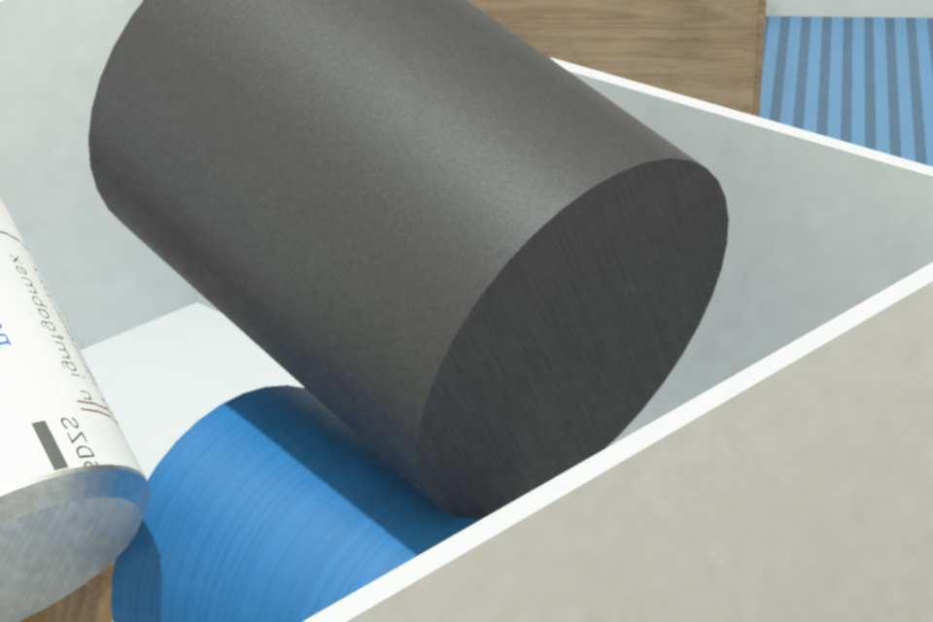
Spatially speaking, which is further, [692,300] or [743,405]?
[692,300]

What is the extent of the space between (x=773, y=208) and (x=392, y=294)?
13.9 centimetres

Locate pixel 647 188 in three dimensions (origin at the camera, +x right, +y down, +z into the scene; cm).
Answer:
(3.5, -2.4, 39.4)

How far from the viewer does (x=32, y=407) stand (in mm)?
393

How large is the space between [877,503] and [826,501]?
0.021m

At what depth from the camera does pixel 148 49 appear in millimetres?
425

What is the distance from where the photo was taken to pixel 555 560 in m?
0.335

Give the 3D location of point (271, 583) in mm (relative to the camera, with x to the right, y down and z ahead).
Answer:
(-40, 56, 415)

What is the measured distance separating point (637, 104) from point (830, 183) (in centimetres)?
5.8

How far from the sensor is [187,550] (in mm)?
426

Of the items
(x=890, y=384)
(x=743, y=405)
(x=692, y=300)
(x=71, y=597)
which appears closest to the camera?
(x=743, y=405)

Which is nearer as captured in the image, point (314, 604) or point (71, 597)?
point (314, 604)

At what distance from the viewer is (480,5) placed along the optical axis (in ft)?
7.182

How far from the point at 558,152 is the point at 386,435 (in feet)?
0.213

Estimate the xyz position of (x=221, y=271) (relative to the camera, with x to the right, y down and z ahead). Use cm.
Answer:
(-5.1, -0.8, 42.0)

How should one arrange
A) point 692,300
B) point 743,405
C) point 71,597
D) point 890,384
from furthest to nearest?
1. point 71,597
2. point 692,300
3. point 890,384
4. point 743,405

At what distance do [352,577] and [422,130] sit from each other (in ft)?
0.299

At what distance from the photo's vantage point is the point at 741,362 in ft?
1.682

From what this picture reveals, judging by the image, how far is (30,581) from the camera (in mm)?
416

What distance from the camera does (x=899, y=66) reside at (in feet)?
11.325

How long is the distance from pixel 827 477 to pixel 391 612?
12.3 centimetres

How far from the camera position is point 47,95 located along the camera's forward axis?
60.0cm
